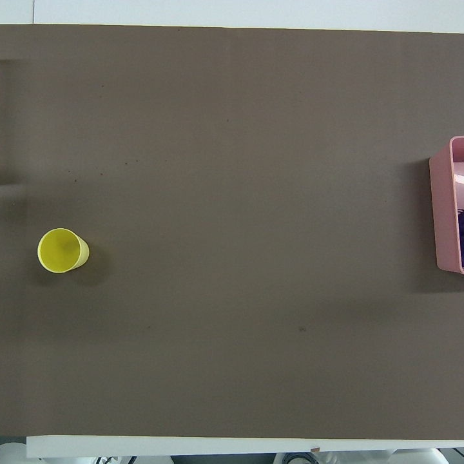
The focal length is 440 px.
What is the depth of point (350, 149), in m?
0.870
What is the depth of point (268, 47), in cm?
88.2
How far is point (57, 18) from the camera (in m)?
0.881
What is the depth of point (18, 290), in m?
0.835
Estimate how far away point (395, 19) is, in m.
0.888
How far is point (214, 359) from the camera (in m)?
0.835
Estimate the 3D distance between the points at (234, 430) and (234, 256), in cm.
32.3
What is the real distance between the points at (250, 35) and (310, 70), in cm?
14.1
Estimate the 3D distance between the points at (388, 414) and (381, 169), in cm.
46.6
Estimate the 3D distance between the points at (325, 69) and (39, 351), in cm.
78.1
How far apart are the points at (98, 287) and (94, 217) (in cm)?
13.5
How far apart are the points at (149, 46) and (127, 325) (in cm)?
55.3
